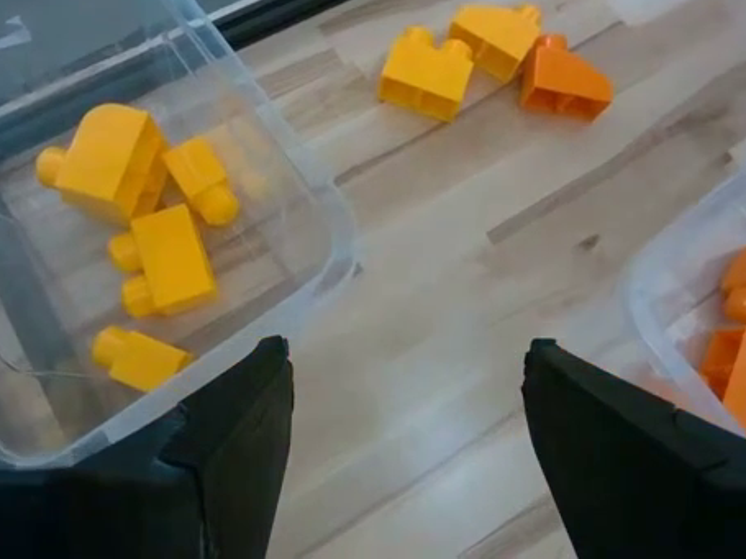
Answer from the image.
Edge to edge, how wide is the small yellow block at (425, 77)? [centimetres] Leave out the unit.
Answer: 6.2
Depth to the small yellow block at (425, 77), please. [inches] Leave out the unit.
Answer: 15.6
